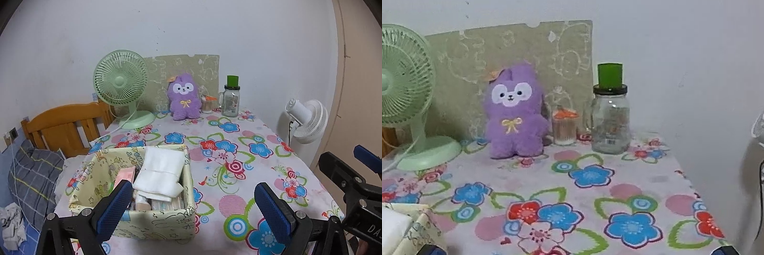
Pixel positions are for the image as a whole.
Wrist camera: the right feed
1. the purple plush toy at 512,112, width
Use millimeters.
About 133mm
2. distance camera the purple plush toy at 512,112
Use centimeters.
About 67.4cm
